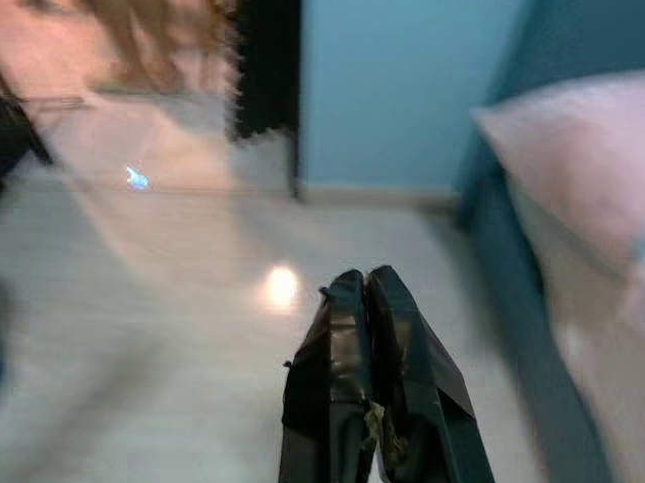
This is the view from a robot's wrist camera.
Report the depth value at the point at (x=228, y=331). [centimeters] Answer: around 84.2 centimeters
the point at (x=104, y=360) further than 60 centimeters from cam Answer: yes
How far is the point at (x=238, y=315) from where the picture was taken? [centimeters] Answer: around 86.4 centimeters
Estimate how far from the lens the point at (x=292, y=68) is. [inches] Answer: around 33.3 inches
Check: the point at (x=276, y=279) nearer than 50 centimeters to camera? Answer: no
